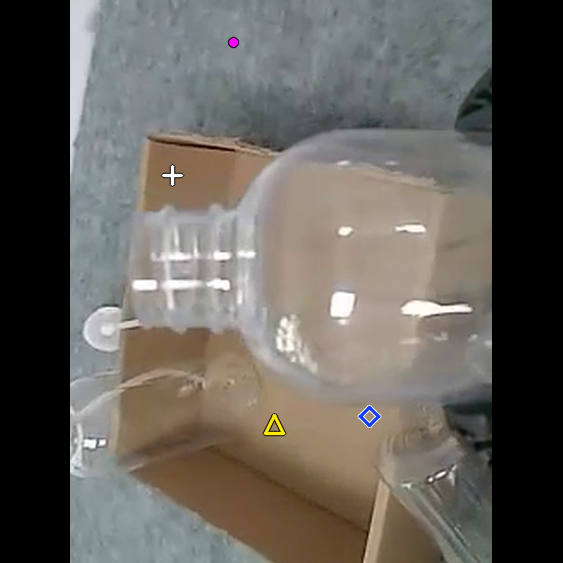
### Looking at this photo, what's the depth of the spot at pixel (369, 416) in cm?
37.8

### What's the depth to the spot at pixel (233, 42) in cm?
42.0

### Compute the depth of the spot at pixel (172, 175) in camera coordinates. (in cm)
39.8

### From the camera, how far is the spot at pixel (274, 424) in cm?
41.5

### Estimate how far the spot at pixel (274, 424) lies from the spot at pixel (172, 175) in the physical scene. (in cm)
14.1

